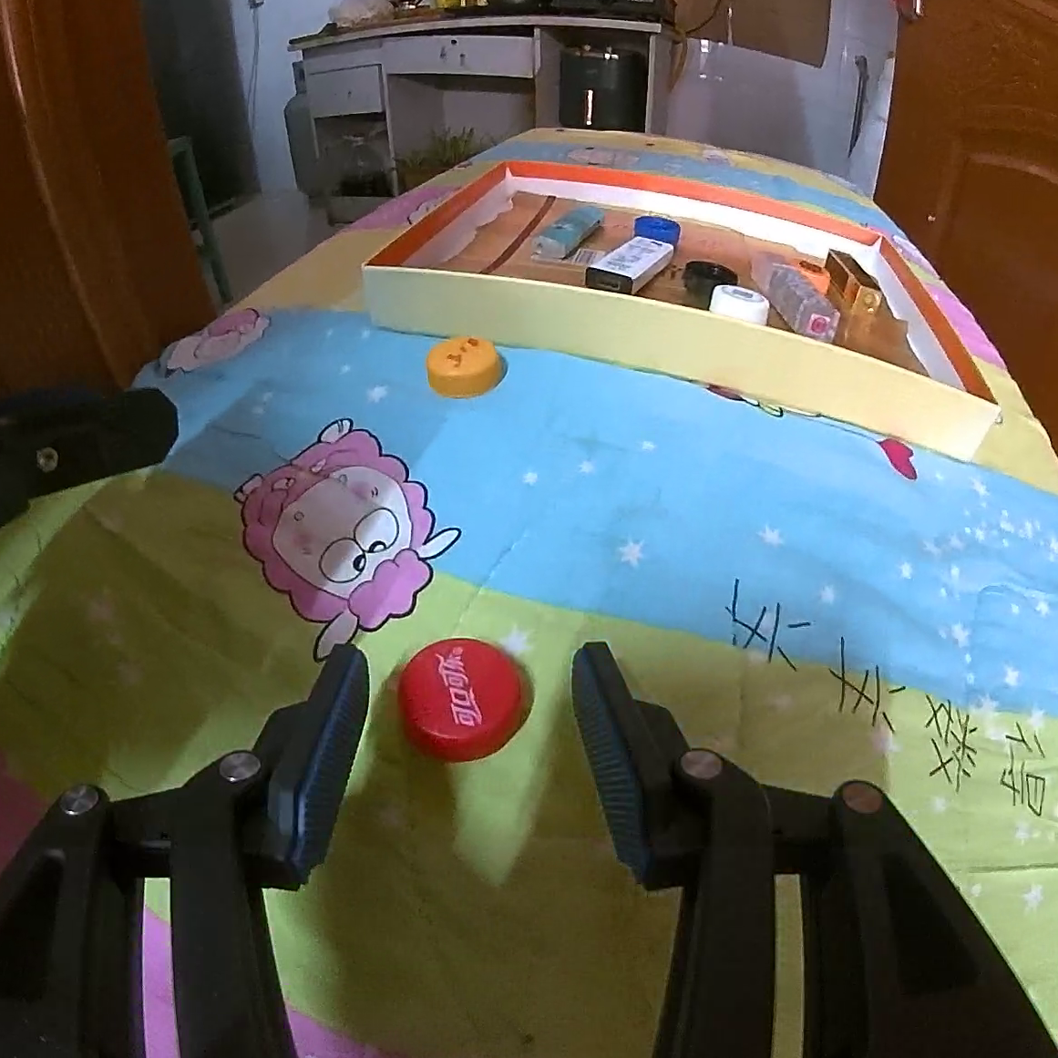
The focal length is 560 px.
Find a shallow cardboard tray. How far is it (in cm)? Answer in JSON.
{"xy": [662, 323], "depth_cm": 20.4}
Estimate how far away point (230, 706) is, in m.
0.135
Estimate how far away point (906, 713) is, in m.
0.118
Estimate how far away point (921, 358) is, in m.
0.232
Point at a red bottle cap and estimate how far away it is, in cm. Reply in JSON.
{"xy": [466, 710], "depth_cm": 12.2}
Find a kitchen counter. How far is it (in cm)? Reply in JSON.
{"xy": [480, 41], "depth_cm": 116.8}
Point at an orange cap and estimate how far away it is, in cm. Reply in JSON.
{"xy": [466, 364], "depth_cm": 21.3}
